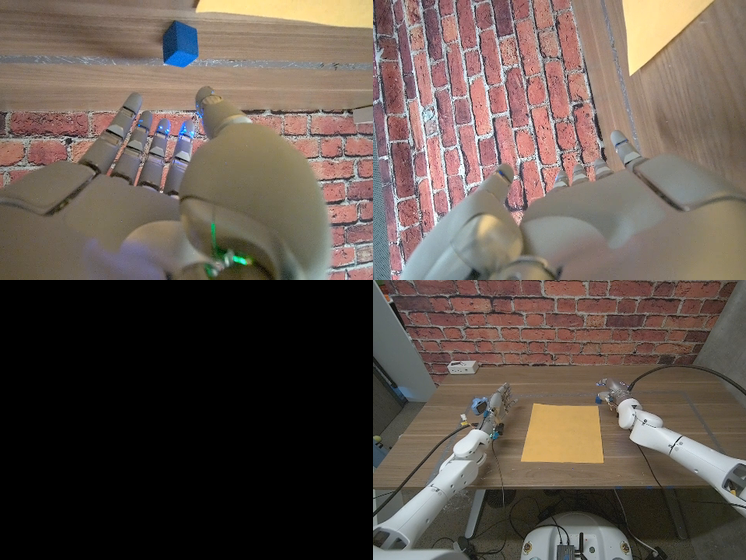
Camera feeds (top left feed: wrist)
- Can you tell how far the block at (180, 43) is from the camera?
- 15.9 cm
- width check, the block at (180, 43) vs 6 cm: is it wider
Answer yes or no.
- no
